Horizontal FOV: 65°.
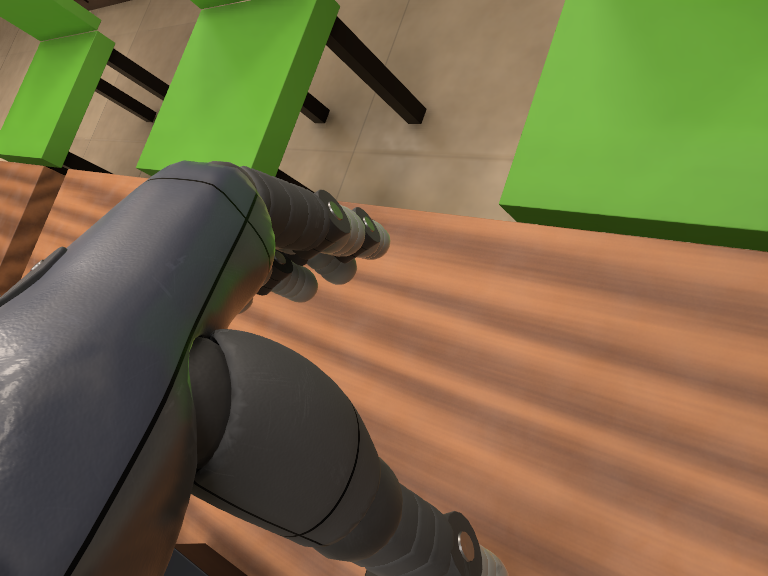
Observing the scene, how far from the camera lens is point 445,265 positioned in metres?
0.612

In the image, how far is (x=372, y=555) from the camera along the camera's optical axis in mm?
127

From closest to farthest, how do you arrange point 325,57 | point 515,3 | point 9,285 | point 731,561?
point 731,561, point 9,285, point 515,3, point 325,57

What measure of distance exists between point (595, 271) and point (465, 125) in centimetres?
122.4

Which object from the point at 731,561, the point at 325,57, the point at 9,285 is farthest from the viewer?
the point at 325,57

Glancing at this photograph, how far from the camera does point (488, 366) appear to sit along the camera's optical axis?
551 millimetres

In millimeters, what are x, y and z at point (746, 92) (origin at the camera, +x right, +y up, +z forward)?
(455, 245, 763)

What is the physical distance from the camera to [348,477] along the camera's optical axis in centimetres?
11.0

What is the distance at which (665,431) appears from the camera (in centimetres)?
45.2

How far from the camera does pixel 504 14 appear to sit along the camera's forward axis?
170.9 cm

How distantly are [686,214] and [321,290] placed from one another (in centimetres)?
46.3

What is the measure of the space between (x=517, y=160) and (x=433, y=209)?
71.4 cm

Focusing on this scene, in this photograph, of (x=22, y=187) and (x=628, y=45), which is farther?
(x=22, y=187)

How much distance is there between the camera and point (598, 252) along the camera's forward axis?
525 millimetres

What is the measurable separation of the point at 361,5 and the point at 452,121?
0.702m

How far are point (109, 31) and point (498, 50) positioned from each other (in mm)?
2545

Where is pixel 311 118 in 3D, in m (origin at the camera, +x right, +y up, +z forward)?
(-0.240, 0.560, 2.009)

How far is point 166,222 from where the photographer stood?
10.9 cm

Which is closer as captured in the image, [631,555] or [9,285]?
[631,555]

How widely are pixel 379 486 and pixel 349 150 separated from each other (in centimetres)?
184.6

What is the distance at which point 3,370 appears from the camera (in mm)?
73

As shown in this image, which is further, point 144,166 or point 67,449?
point 144,166

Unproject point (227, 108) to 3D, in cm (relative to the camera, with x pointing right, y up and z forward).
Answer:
(-37.2, 42.7, 144.5)
